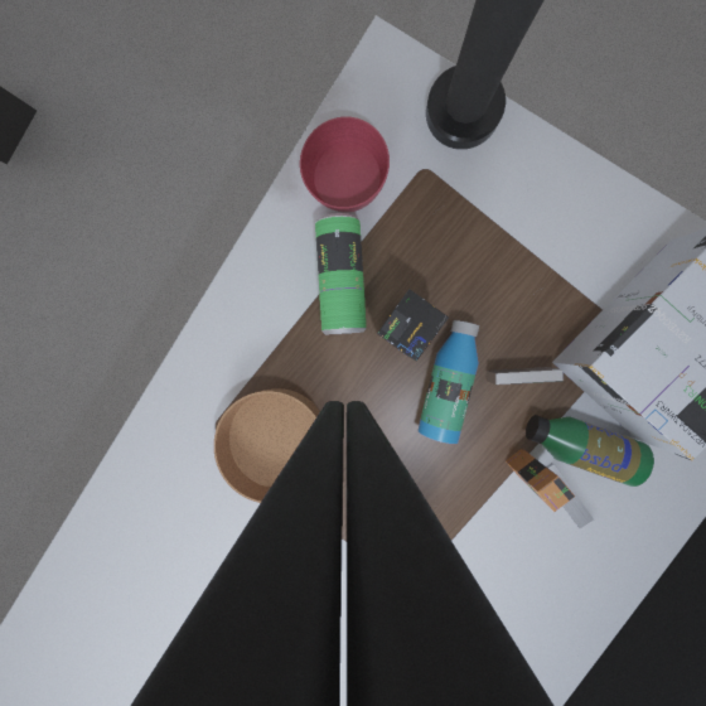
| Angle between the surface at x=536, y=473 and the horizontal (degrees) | 90° |
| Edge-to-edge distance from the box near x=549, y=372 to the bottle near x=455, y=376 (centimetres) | 1.8 cm |
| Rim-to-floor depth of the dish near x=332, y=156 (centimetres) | 4.0 cm |
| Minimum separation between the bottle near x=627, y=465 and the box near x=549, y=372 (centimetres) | 4.0 cm |
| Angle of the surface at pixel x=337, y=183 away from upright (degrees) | 90° |
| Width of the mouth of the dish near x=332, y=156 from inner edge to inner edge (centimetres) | 9.8 cm |
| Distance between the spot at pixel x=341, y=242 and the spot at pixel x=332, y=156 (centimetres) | 12.9 cm |
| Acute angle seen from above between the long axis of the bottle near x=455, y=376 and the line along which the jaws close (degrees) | 77° |
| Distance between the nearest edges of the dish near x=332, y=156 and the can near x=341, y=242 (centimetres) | 0.7 cm |
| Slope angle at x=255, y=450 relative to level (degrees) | 0° |
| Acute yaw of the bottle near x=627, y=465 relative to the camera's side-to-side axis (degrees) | 19° |
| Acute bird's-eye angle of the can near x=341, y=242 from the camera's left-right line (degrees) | 86° |
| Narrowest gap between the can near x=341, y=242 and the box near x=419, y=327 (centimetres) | 1.4 cm |
